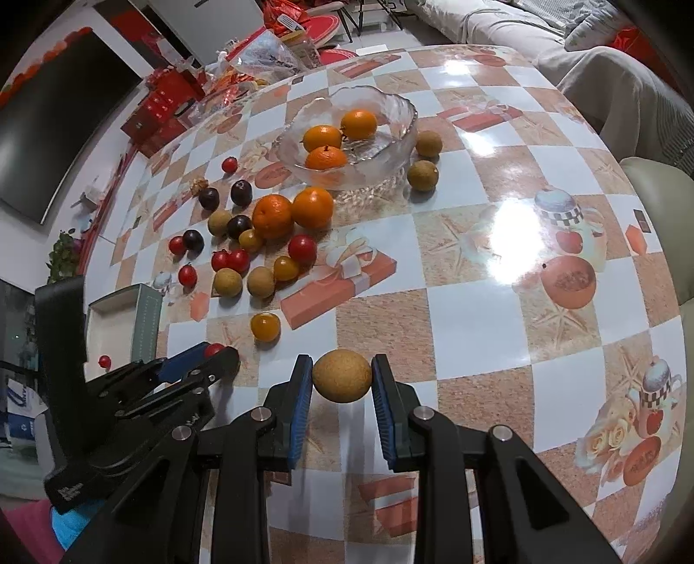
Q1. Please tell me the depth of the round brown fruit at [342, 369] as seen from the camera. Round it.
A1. ~4 inches

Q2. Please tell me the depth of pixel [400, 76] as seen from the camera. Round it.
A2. ~10 inches

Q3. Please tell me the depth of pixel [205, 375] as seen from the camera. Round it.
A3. ~6 inches

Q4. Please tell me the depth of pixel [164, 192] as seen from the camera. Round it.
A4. ~14 inches

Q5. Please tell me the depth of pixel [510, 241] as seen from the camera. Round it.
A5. ~7 inches

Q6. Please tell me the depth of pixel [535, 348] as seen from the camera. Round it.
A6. ~5 inches

